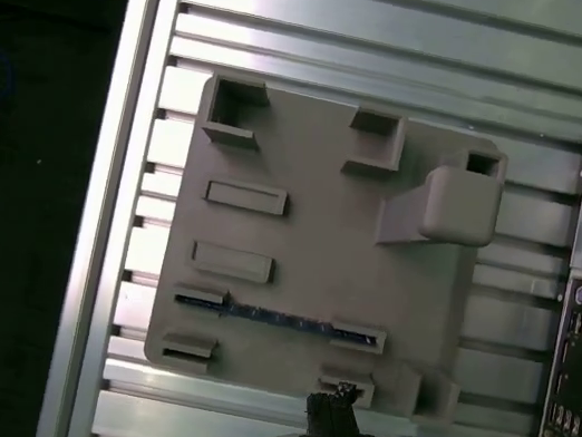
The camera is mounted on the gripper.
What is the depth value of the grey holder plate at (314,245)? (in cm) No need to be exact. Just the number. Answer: 31
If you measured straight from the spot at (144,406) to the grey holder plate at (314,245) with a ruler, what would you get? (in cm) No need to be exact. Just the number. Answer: 17
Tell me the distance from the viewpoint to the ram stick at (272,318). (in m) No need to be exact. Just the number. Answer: 0.30
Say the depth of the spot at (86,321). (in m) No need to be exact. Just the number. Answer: 0.32
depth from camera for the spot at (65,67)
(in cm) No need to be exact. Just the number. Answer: 116
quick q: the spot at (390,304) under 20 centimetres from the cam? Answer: Nope.
